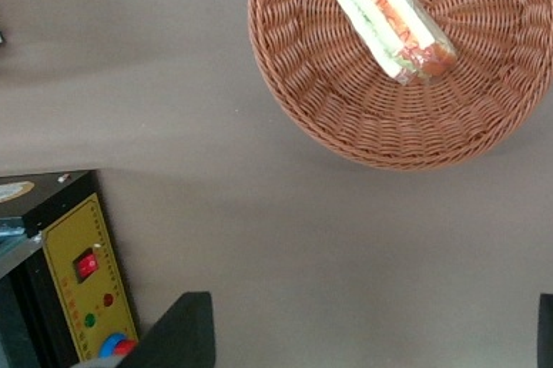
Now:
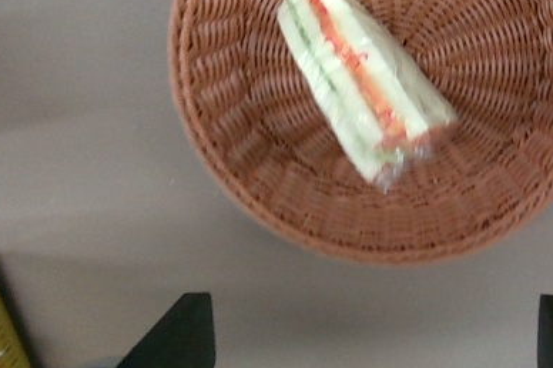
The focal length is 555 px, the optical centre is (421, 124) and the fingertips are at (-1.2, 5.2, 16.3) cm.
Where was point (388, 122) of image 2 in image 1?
[407, 38]
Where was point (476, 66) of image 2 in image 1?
[471, 17]
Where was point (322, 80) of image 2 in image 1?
[360, 15]
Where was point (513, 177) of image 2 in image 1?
[499, 103]
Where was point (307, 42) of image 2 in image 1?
out of view
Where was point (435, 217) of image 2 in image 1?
[439, 135]
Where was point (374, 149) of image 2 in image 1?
[396, 56]
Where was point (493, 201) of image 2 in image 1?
[483, 121]
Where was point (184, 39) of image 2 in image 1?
out of view
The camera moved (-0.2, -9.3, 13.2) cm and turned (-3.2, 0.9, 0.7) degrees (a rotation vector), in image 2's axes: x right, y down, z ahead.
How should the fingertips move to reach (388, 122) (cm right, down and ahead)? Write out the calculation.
Match in image 1: (407, 38)
Lens distortion: small
Corrected for the turn = (407, 38) rotated by (3.2, -0.9, -0.7) degrees = (397, 6)
Disparity in y = 6 - 122 = -116 px
Pixels from centre = 6 - 124 = -118 px
Depth = (focal length * move down - pixels from centre * move ahead) / disparity = (555 * (-9.3) - (-118) * 13.2) / (-116) = (-5161.5 - (-1557.6)) / (-116) = -3603.9 / (-116) = 31.1 cm
Right of the camera = (x - centre x) * depth / focal length = (388 - 421) * 31.1 / 555 = -1.8 cm
Down from the camera = (y - centre y) * depth / focal length = (122 - 124) * 31.1 / 555 = -0.1 cm
Offset = (right, down, depth) - fingertips = (-1.8, -0.1, 31.1) - (-1.2, 5.2, 16.3) = (-0.6, -5.3, 14.8) cm
If I closed now, would that point be between the fingertips? no
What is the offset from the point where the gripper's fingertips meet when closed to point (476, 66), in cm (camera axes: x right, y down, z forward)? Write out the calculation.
Match in image 1: (471, 17)
Lens distortion: small
Corrected for the turn = (471, 17) rotated by (3.2, -0.9, -0.7) degrees = (461, -16)
Disparity in y = -16 - 66 = -82 px
Pixels from centre = -16 - 124 = -140 px
Depth = (focal length * move down - pixels from centre * move ahead) / disparity = (555 * (-9.3) - (-140) * 13.2) / (-82) = (-5161.5 - (-1848)) / (-82) = -3313.5 / (-82) = 40.4 cm
Right of the camera = (x - centre x) * depth / focal length = (476 - 421) * 40.4 / 555 = 4.0 cm
Down from the camera = (y - centre y) * depth / focal length = (66 - 124) * 40.4 / 555 = -4.2 cm
Offset = (right, down, depth) - fingertips = (4.0, -4.2, 40.4) - (-1.2, 5.2, 16.3) = (5.2, -9.4, 24.1) cm
If I closed now, would that point be between the fingertips? no
